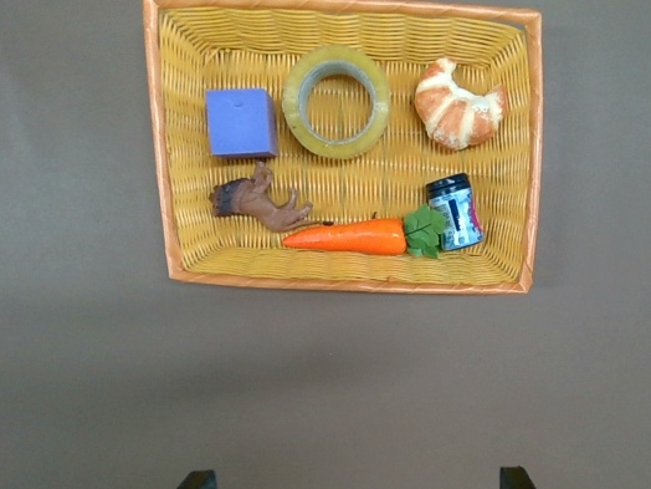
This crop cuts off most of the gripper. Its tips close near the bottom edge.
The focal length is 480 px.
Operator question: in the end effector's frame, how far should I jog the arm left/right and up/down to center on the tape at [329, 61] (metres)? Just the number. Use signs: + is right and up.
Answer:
-0.049, 0.264
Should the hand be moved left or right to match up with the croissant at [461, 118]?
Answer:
right
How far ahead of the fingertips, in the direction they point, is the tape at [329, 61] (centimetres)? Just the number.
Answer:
35.9
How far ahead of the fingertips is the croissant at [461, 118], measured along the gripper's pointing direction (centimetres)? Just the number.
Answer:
36.5
